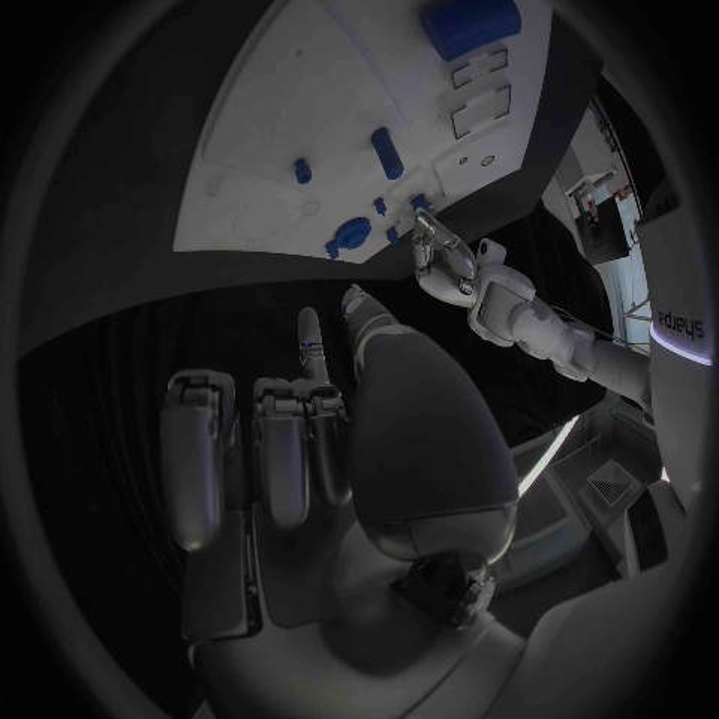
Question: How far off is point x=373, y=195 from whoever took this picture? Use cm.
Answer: Looks like 24.0 cm.

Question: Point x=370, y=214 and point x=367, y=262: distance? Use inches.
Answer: Approximately 9.3 in.

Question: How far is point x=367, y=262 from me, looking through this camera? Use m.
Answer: Its depth is about 0.520 m.

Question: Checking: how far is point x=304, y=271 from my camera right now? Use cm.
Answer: Maybe 39.8 cm.

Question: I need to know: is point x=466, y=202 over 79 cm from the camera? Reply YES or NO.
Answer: NO.

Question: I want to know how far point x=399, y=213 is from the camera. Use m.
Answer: That's 0.307 m.

